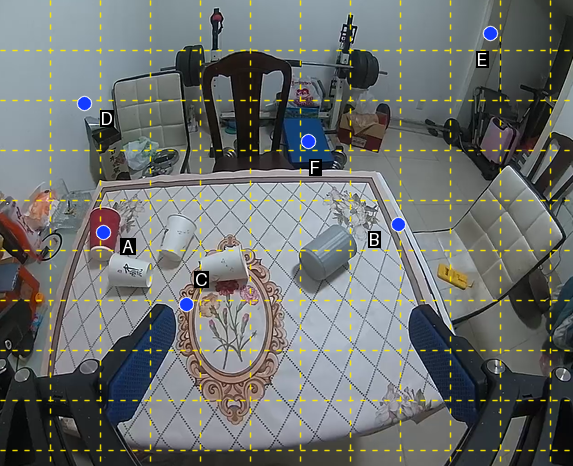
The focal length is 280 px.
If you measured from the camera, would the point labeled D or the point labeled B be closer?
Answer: The point labeled B, by the look of it.
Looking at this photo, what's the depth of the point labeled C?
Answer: Maybe 52.8 cm.
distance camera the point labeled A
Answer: The depth is 54.8 cm.
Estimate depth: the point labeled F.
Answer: It's about 180.4 cm away.
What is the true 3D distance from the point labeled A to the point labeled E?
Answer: Roughly 333.7 cm in a straight line.
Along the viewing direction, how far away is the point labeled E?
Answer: It's roughly 166.1 cm from the lens.
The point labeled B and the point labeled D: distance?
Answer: Around 132.3 cm, point to point.
